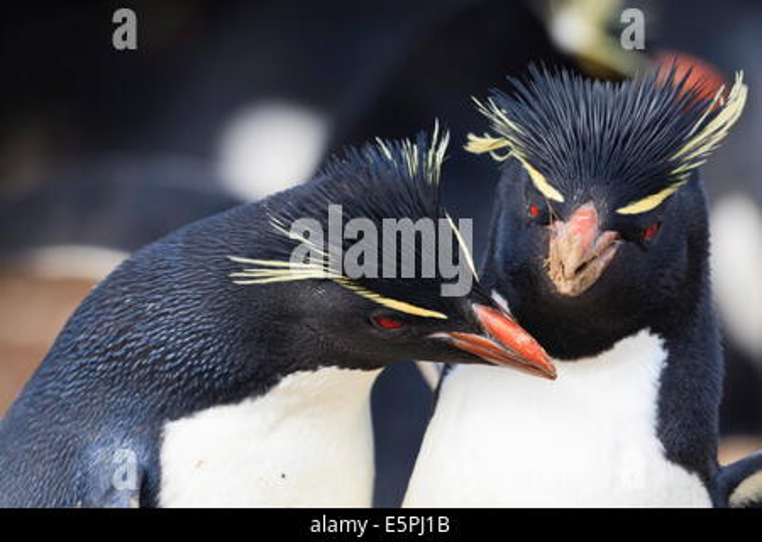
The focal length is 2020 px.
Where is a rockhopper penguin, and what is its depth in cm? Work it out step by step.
Pixel: (593, 305)
Edges: (559, 505), (627, 82)
Span in the image = sqrt((627 - 559)**2 + (505 - 82)**2) = 428 px
Actual span ~ 20.0 cm
Depth = focal length * actual span / span in the image = 2020 * 20.0 / 428 = 94.4 cm
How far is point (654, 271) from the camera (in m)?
0.92
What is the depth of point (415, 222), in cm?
89.7
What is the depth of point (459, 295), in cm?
90.2
